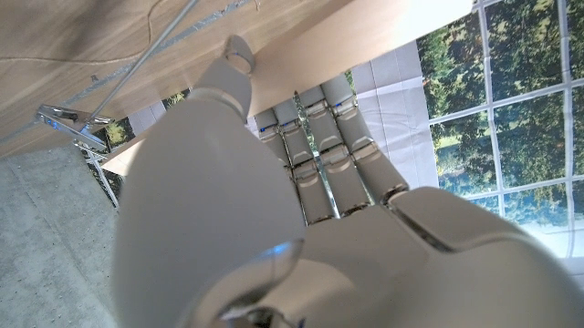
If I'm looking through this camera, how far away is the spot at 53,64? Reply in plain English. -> 26.5 cm, roughly.
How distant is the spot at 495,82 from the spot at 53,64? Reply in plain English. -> Somewhere around 80.1 cm.
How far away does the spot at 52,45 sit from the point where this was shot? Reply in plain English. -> 23.0 cm, roughly.
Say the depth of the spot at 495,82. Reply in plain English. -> Approximately 46.0 cm.
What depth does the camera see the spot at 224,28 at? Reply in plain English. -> It's 34.1 cm away.
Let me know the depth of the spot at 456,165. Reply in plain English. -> Depth: 51.6 cm.
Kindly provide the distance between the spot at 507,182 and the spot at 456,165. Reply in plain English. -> It's about 12.0 cm.
